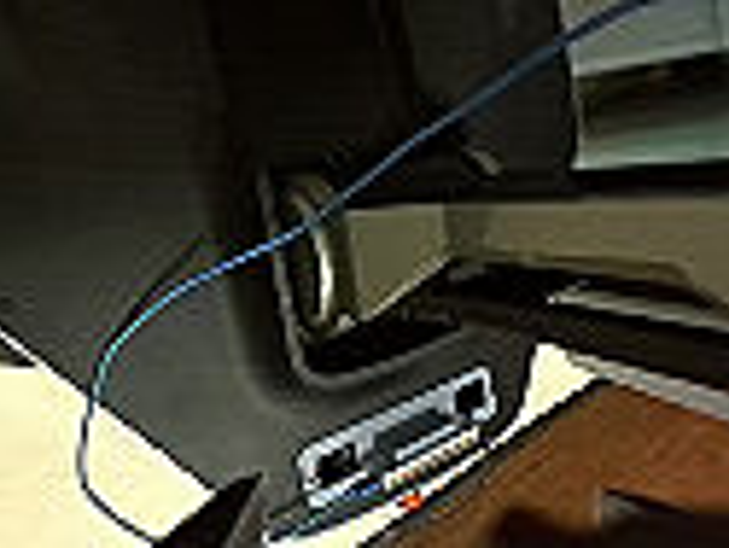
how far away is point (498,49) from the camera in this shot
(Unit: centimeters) 56.7 cm.
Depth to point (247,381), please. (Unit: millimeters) 413 mm.
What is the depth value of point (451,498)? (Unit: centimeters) 108.7 cm.
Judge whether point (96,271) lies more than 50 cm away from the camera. No.
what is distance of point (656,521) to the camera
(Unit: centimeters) 9.5 cm.
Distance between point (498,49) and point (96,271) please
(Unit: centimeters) 45.4 cm.
